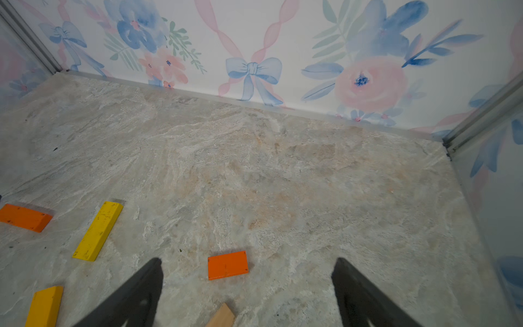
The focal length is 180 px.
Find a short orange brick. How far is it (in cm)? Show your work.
Location: (227, 265)
Edges: (208, 269), (247, 261)
Span in pixels = sqrt((247 - 208)^2 + (269 - 261)^2) = 40 px
Actual span ≈ 6.0 cm
Distance from the camera = focal length * actual span / span in pixels = 180 * 6.0 / 40 = 27.0 cm
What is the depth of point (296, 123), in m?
0.461
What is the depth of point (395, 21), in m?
0.325
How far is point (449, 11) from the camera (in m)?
0.299
